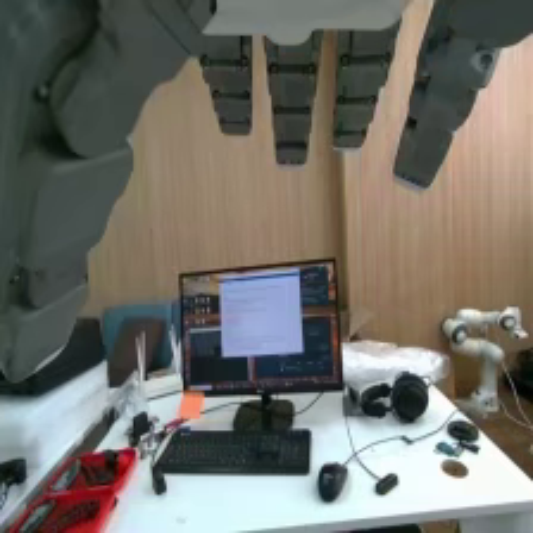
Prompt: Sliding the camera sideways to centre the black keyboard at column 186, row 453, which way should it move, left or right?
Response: left

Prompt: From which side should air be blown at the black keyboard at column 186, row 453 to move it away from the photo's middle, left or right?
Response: right

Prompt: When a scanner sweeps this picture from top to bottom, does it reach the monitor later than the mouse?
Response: no

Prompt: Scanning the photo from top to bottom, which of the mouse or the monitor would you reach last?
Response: the mouse

